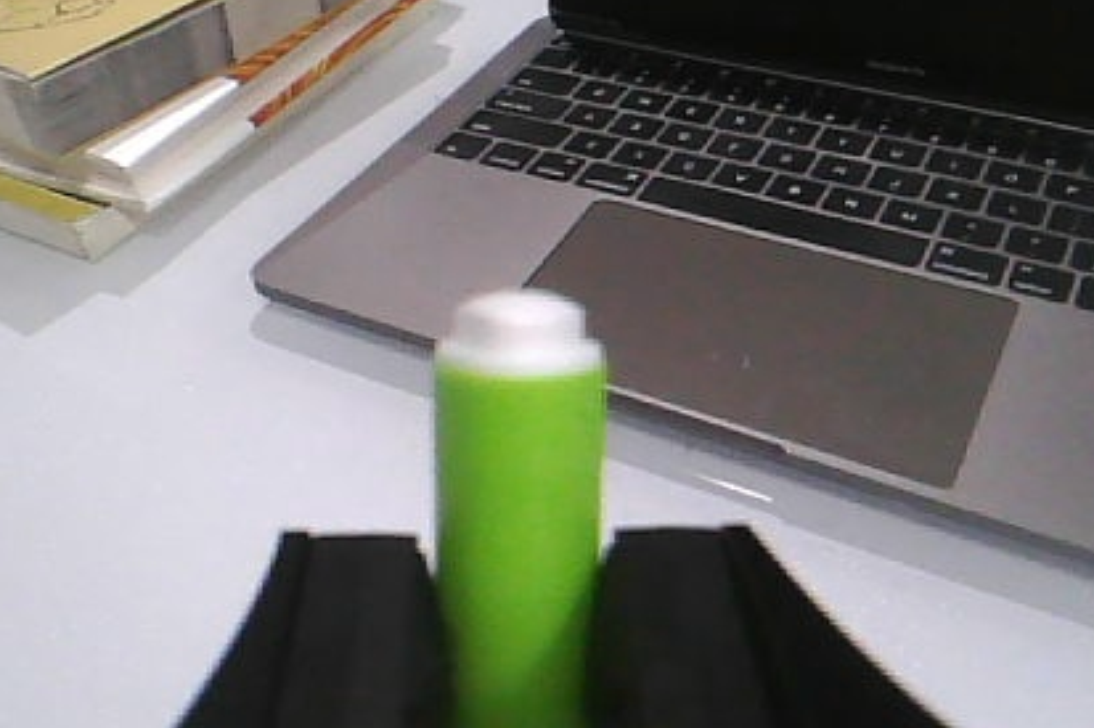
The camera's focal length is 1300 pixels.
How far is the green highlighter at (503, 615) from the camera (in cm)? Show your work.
Real span: about 1.2 cm
Edges: (443, 615), (589, 615)
Span in pixels = 589 - 443 = 146 px
Distance from the camera = focal length * real span / span in pixels = 1300 * 1.2 / 146 = 10.7 cm
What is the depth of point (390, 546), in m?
0.11
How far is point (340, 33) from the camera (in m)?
0.52
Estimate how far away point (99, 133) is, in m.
0.43
